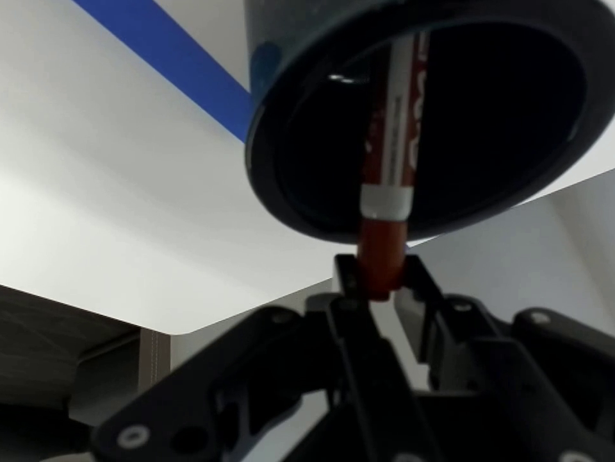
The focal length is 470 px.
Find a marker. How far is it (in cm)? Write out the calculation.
Pixel: (393, 163)
Opposite edges: (364, 162), (417, 168)
Span in pixels = √((417 - 364)² + (168 - 162)²) = 53 px
Actual span ≈ 1.7 cm
Depth = focal length × actual span / span in pixels = 470 × 1.7 / 53 = 15.1 cm
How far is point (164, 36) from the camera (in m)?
0.19
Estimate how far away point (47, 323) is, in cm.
204.4
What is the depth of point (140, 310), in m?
0.40
